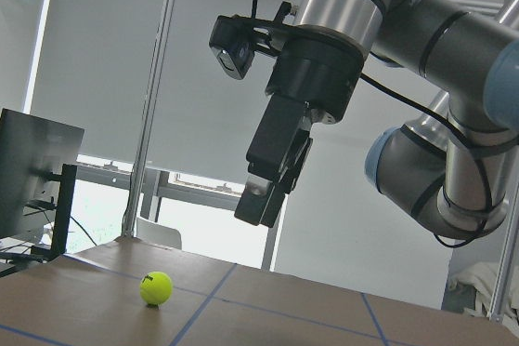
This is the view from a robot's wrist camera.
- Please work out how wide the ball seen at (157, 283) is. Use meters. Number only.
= 0.066
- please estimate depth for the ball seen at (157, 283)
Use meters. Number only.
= 0.881
